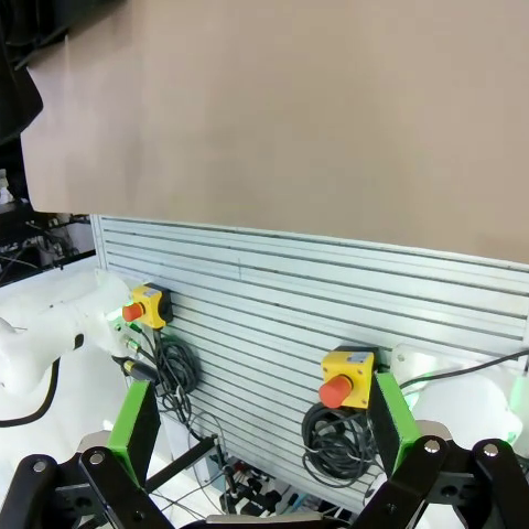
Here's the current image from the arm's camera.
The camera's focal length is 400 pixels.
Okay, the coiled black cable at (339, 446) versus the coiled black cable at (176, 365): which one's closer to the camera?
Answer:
The coiled black cable at (339, 446)
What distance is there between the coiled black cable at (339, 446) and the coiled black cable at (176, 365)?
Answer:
About 43.1 centimeters
